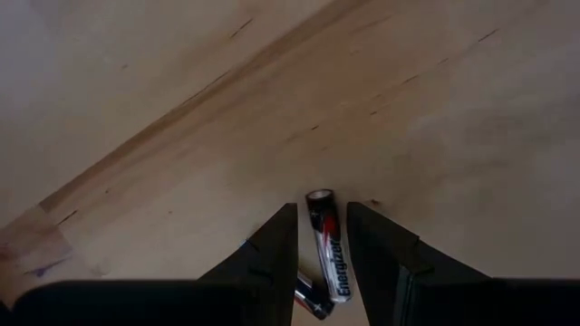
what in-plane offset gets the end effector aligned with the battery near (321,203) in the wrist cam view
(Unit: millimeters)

0 millimeters to the right / 6 millimeters up.

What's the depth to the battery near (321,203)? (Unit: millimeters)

107 millimeters.

